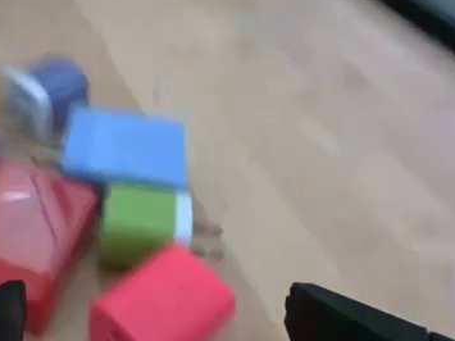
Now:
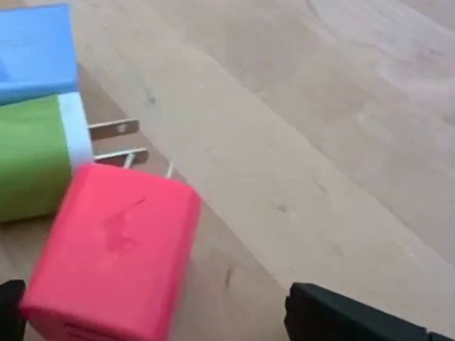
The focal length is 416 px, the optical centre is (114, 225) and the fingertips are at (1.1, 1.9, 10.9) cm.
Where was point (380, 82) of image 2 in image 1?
[395, 238]
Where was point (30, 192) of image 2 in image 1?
[138, 252]
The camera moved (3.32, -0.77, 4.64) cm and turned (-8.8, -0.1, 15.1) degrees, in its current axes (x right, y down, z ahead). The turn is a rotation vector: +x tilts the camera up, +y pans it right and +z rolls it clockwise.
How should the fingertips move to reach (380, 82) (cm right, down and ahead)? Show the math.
Match in image 1: (395, 238)
Lens distortion: small
Without the rotation = (395, 238) rotated by (8.8, 0.1, -15.1) degrees = (387, 99)
Parallax in y = 99 - 82 = 17 px
Pixels from centre = 99 - 225 = -126 px
Depth = (focal length * move down - pixels from centre * move ahead) / parallax = (416 * (-0.77) - (-126) * 4.64) / 17 = (-320.32 - (-584.64)) / 17 = 264.32 / 17 = 15.5 cm
Right of the camera = (x - centre x) * depth / focal length = (380 - 114) * 15.5 / 416 = 9.9 cm
Down from the camera = (y - centre y) * depth / focal length = (82 - 225) * 15.5 / 416 = -5.3 cm
From the fingertips = (right, down, depth) - fingertips = (9.9, -5.3, 15.5) - (1.1, 1.9, 10.9) = (8.8, -7.2, 4.6) cm
Between the fingers? no
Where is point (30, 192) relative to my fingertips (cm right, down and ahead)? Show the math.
Match in image 1: (138, 252)
Lens distortion: small
Without the rotation = (138, 252) rotated by (8.8, 0.1, -15.1) degrees = (137, 181)
Parallax in x = 137 - 30 = 107 px
Pixels from centre = 137 - 114 = 23 px
Depth = (focal length * move right - pixels from centre * move ahead) / parallax = (416 * 3.32 - 23 * 4.64) / 107 = (1381.12 - 106.72) / 107 = 1274.4 / 107 = 11.9 cm
Right of the camera = (x - centre x) * depth / focal length = (30 - 114) * 11.9 / 416 = -2.4 cm
Down from the camera = (y - centre y) * depth / focal length = (192 - 225) * 11.9 / 416 = -0.9 cm
From the fingertips = (right, down, depth) - fingertips = (-2.4, -0.9, 11.9) - (1.1, 1.9, 10.9) = (-3.5, -2.8, 1.0) cm
Between the fingers? no
